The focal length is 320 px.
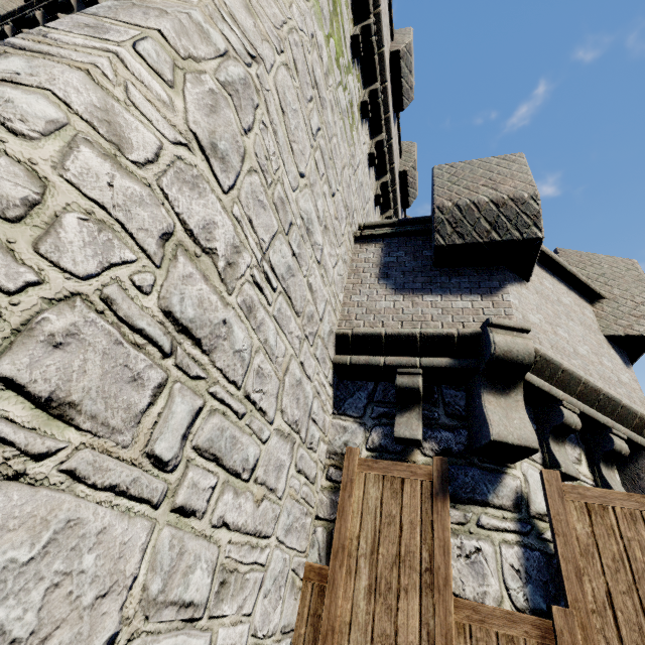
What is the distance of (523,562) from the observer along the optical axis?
10.2 ft

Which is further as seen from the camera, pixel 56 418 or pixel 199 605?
pixel 199 605

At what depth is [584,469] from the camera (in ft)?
13.9

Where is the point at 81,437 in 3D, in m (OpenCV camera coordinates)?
(-0.91, 0.44, 1.22)

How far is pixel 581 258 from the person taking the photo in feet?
21.2

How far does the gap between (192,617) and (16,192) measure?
2.21 m

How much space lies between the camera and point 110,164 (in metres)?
1.41

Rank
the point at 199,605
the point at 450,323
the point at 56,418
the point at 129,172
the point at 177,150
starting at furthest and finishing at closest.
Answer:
the point at 450,323 → the point at 199,605 → the point at 177,150 → the point at 129,172 → the point at 56,418

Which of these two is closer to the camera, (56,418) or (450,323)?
(56,418)

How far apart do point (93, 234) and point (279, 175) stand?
1.93 metres

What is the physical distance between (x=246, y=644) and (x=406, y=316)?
3.64 m

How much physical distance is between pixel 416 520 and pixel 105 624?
2.92 m

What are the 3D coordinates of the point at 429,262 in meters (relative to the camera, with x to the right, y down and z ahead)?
(1.67, -0.93, 5.01)

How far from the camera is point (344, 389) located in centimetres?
455

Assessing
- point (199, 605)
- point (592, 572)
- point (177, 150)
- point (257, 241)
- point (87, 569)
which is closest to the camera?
point (87, 569)

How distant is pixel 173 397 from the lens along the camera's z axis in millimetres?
1665

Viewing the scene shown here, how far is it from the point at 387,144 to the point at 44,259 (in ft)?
27.3

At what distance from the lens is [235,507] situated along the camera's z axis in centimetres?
218

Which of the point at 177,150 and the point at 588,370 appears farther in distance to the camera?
the point at 588,370

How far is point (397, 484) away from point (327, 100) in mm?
4851

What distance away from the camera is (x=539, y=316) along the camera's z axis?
4.49 meters

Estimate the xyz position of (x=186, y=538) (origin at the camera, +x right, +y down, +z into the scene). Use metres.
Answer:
(-0.73, 1.17, 1.75)

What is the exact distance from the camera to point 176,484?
1.68 m
